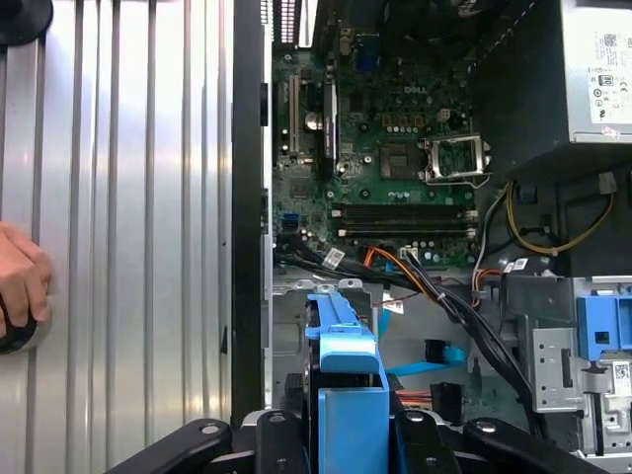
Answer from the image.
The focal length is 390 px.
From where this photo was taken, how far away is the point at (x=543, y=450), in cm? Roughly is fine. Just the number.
10

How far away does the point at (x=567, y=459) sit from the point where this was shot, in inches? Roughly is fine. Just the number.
4

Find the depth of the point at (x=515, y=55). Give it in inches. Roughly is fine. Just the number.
15

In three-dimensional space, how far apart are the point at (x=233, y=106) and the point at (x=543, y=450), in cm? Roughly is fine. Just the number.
25

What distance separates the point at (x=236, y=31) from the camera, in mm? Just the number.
271

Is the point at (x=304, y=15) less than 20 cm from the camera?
no

